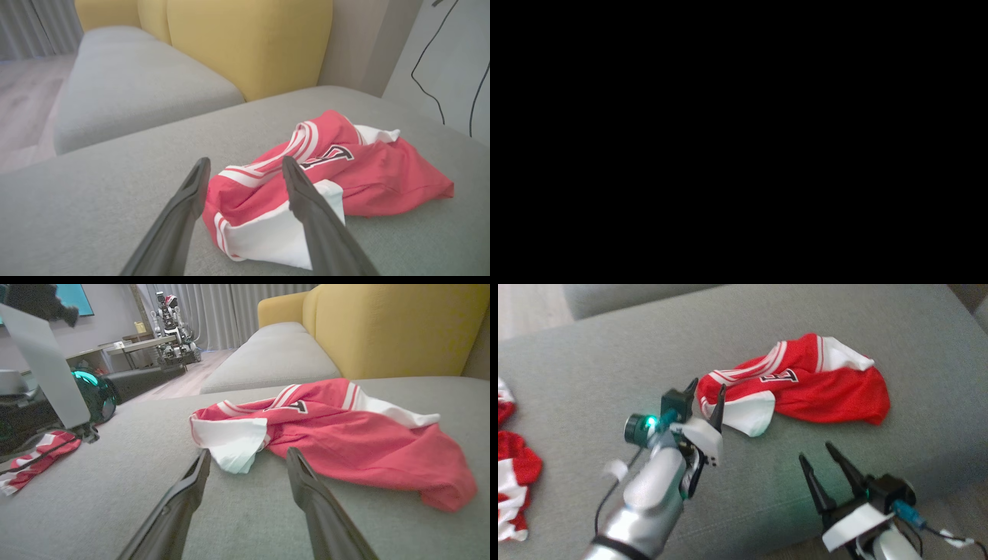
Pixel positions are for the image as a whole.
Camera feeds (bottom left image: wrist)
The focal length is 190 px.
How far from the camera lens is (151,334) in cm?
285.0

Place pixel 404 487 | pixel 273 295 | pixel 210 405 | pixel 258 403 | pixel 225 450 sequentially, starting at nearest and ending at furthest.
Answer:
pixel 404 487, pixel 225 450, pixel 258 403, pixel 210 405, pixel 273 295

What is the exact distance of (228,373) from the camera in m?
0.801

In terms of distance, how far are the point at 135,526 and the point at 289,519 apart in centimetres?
18.4

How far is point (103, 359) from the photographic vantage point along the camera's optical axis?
7.159 ft

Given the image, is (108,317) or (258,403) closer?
(258,403)

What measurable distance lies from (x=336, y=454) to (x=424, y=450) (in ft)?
0.276

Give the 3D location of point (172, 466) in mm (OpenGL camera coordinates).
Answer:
(-112, -69, -291)

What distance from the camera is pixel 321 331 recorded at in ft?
3.851

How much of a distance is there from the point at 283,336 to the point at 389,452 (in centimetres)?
135.5

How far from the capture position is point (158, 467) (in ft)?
0.965

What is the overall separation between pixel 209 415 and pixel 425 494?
0.281 metres

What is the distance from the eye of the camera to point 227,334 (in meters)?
3.606

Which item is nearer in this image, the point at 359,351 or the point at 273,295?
the point at 359,351

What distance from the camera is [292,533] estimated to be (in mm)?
188

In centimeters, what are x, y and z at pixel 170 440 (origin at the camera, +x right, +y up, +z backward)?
(-13.7, -3.5, -34.9)

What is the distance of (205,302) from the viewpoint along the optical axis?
3392mm
